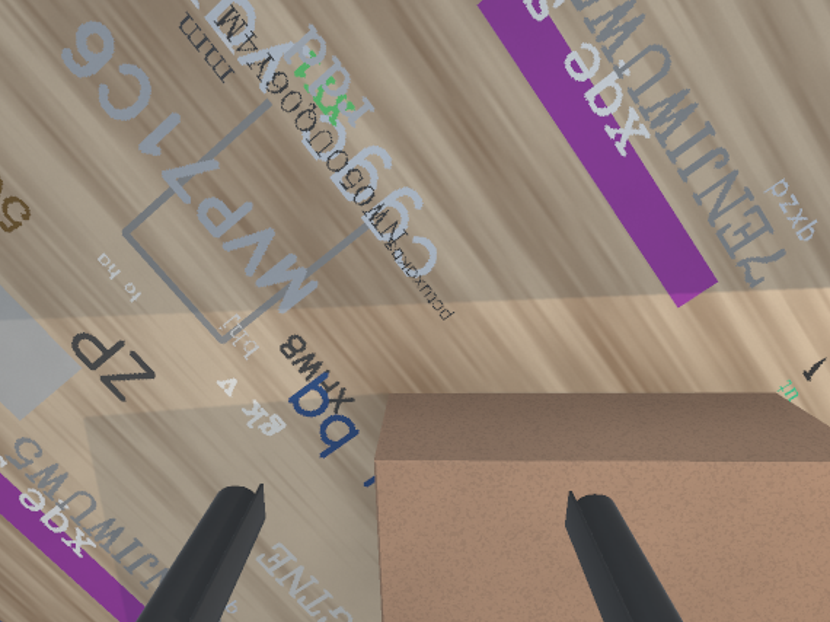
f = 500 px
[request] How far forward until the jaws are level with point (637, 412)? Report lengths in cm.
[reply] about 6.8 cm
[request] Quick one: gripper-relative move to point (185, 178), all three components? Report lengths in cm.
[reply] 8.6 cm to the left; 7.1 cm up; 9.3 cm forward
[request] How far must the arm move sideways so the gripper is aligned with point (254, 564)? Report lengths in cm.
[reply] 7.6 cm to the left
[request] Which one, up or down in the camera frame, makes the tool point straight at point (254, 564)?
[reply] down
[request] From the tips of the fingers, how far is it to the box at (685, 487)? Report lengths in cm.
[reply] about 9.1 cm
[request] Tell me the along-axis distance from the gripper's tips to point (254, 564). Report lengths in cm.
[reply] about 9.0 cm
[request] Lateral offset direction of point (637, 412) relative to the TCP: left or right?
[reply] right
